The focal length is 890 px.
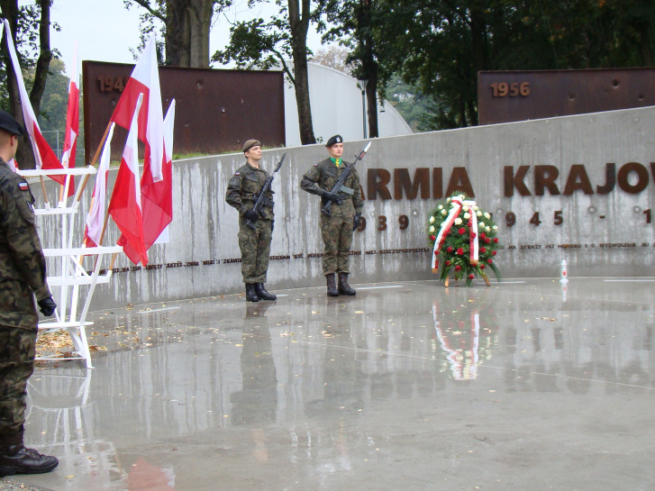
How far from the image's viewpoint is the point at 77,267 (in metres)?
7.14

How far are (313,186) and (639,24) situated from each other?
52.3 feet

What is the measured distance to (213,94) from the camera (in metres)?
12.3

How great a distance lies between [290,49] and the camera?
97.0ft

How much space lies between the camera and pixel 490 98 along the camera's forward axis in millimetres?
13623

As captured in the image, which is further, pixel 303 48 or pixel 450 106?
pixel 450 106

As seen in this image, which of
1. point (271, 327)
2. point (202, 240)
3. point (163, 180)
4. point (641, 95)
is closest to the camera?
point (163, 180)

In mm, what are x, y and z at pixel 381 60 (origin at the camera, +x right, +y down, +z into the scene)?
(1854, -6338, 30333)

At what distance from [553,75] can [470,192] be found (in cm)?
267

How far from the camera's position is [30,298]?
14.3ft

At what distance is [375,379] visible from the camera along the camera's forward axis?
244 inches

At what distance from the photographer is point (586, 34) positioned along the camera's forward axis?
23574 mm

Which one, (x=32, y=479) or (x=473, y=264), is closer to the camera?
(x=32, y=479)

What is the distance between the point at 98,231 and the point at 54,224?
2816 mm

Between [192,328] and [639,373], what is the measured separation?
422 cm

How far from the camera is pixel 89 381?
6.32 meters

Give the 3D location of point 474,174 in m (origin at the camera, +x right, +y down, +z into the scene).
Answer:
(2.13, -1.03, 12.85)

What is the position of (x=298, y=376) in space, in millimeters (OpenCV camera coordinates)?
(-207, 934, 6357)

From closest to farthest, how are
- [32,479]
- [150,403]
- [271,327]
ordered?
[32,479] → [150,403] → [271,327]

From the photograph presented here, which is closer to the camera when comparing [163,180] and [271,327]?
[163,180]

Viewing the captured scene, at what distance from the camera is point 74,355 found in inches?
281

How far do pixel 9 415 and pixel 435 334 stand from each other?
449cm

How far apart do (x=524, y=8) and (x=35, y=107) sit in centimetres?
1397
